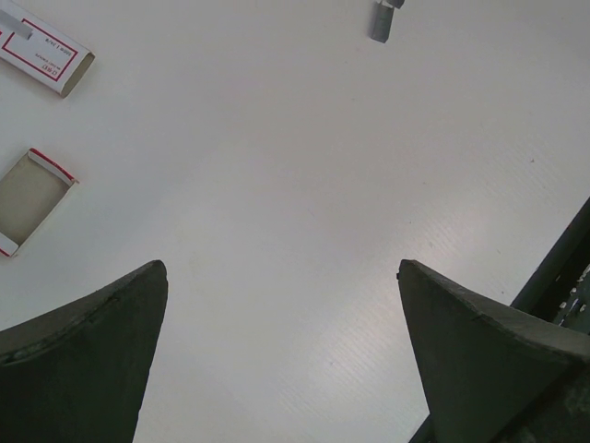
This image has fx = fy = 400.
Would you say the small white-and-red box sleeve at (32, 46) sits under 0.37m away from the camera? yes
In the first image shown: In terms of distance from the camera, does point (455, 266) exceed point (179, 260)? yes
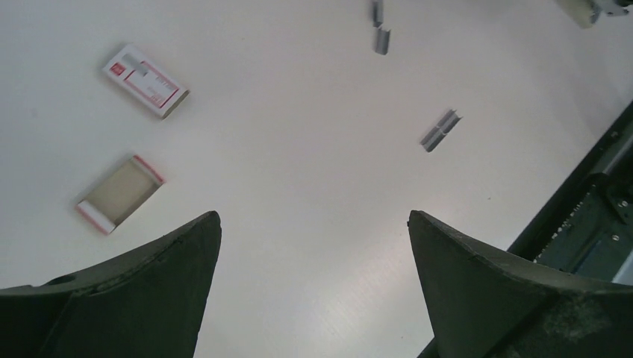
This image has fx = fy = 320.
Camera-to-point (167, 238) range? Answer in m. 0.108m
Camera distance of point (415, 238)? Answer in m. 0.141m
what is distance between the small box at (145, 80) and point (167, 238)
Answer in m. 0.260m
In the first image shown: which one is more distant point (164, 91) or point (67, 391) point (164, 91)
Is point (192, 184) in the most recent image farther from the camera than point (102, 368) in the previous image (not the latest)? yes
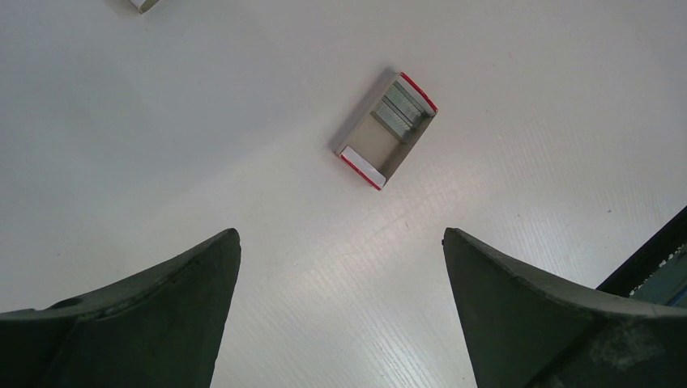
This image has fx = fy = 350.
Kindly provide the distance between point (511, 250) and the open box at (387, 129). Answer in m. 0.160m
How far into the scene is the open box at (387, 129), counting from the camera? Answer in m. 0.232m
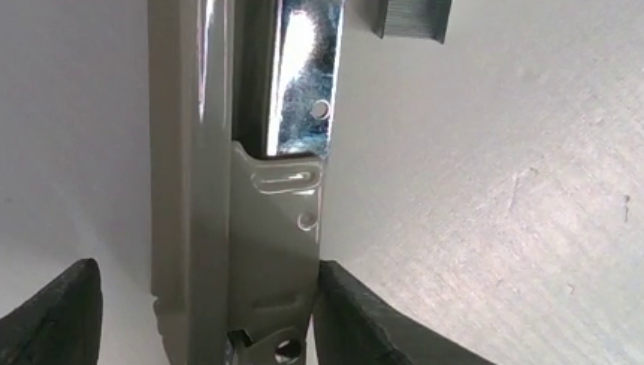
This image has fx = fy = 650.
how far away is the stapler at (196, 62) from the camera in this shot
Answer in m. 0.106m
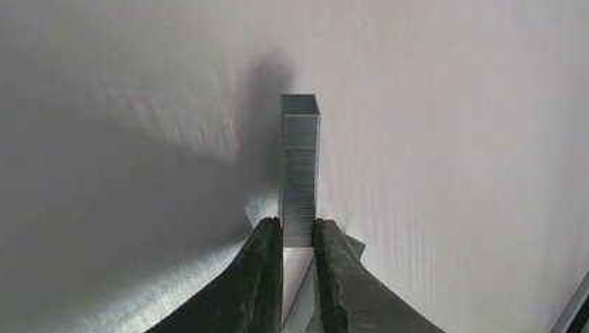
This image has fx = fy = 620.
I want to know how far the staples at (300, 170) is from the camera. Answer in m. 0.143m
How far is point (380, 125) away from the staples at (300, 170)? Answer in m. 0.046m
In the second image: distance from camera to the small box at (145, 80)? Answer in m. 0.309m
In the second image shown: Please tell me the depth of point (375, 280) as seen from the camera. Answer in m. 0.368m
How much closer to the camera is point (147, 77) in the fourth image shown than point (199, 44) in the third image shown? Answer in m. 0.049m
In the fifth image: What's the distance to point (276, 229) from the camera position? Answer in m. 0.134m
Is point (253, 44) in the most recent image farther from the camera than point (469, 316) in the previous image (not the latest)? no
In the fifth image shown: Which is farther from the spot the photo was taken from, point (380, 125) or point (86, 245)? point (380, 125)
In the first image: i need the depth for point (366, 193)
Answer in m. 0.337m
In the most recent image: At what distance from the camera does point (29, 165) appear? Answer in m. 0.100m
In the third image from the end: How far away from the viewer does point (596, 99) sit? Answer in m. 0.300m
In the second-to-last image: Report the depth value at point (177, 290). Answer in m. 0.121m
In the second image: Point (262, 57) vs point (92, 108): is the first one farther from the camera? yes
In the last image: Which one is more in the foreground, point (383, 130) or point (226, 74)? point (226, 74)
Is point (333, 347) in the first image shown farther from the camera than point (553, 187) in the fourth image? yes
